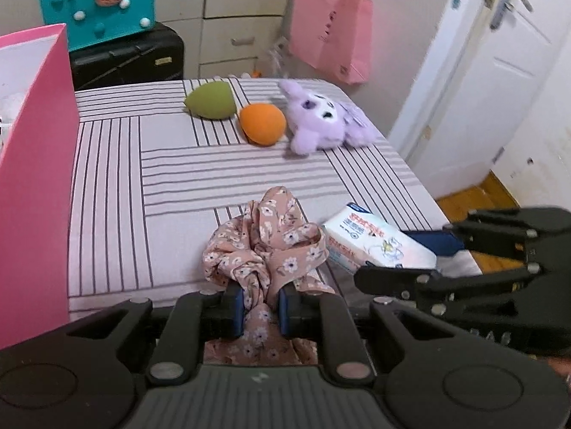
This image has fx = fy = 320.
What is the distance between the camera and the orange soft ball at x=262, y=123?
approximately 29 cm
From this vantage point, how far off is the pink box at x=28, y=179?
approximately 13 cm
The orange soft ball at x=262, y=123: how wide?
approximately 5 cm
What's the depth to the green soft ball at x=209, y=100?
approximately 31 cm
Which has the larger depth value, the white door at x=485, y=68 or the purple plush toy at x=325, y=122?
the white door
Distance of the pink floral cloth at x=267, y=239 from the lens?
approximately 14 cm
